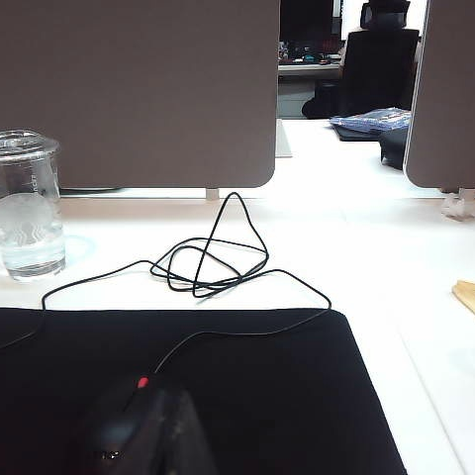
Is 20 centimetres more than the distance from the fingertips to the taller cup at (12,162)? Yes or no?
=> no
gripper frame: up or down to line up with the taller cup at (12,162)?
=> down
